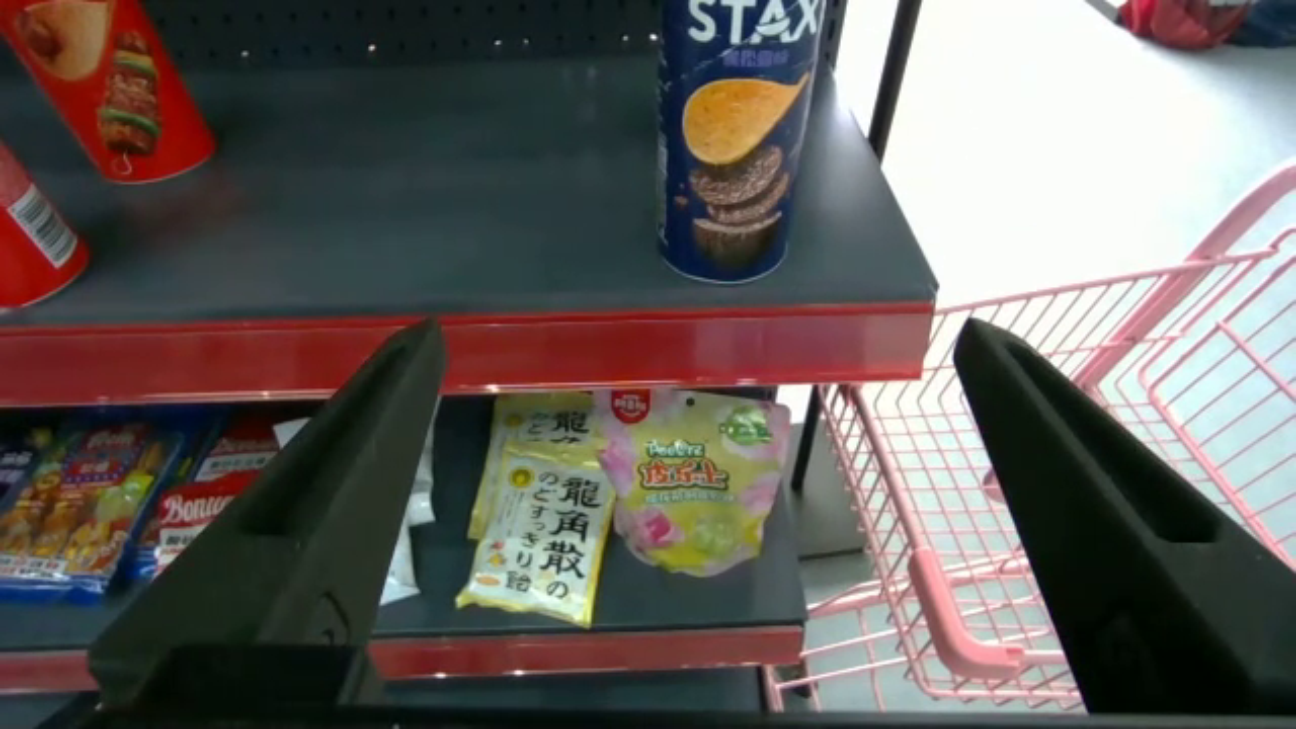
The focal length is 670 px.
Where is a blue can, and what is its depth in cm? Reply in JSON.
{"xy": [740, 43], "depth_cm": 23.7}
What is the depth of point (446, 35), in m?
0.519
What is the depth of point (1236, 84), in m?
2.517
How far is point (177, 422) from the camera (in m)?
0.773
